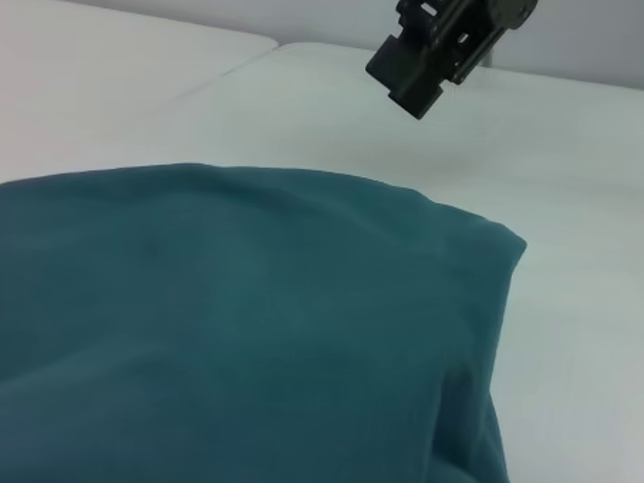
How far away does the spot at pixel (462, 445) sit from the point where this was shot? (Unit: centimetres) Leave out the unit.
22.8
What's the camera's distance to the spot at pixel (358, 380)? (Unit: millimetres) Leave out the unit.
237
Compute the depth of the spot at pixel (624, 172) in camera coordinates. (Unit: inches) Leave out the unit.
20.5
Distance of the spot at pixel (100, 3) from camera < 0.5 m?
No.
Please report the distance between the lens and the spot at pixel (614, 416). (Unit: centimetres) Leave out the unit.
31.3
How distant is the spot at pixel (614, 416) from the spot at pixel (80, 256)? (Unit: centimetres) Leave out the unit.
20.0
